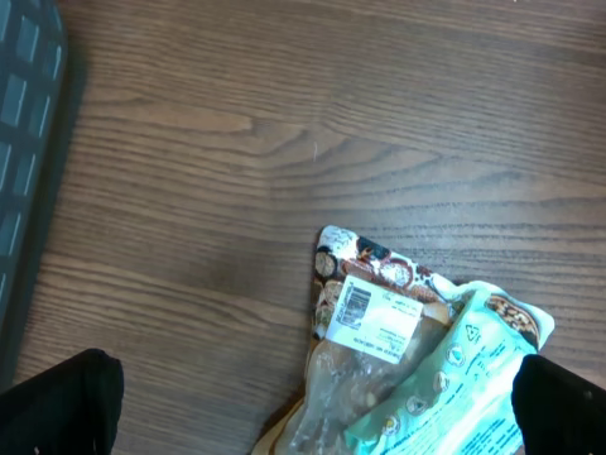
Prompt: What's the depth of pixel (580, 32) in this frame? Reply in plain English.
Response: Measured from the camera, pixel (580, 32) is 0.276 metres away.

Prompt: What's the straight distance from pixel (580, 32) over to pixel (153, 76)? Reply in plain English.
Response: The estimated distance from pixel (153, 76) to pixel (580, 32) is 0.301 metres.

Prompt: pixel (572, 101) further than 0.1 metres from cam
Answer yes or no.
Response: Yes

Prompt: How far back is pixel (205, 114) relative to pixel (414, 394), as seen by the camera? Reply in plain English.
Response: Along the depth axis, pixel (205, 114) lies beyond pixel (414, 394) by 0.065 metres.

